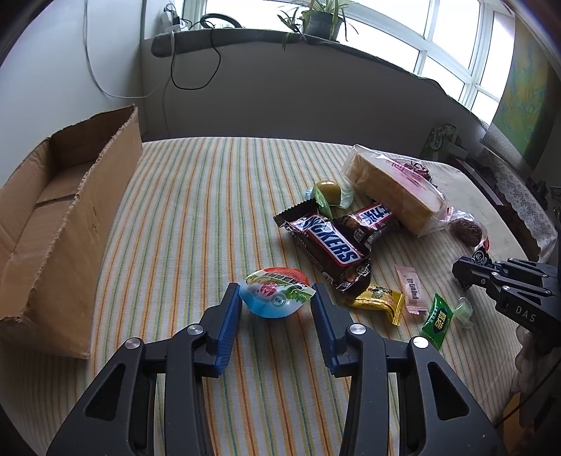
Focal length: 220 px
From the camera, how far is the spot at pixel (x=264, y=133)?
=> 63.8 centimetres
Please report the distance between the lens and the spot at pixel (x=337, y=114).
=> 61.5 centimetres
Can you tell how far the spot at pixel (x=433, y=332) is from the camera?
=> 11.3 centimetres
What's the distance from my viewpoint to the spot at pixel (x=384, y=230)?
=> 16.3 centimetres
